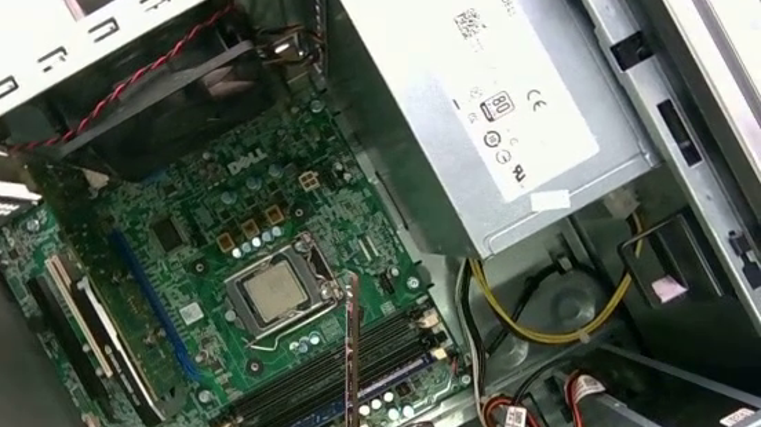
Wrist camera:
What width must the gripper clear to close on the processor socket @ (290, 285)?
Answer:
Approximately 6.7 centimetres
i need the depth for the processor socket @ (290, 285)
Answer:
Approximately 35.5 centimetres
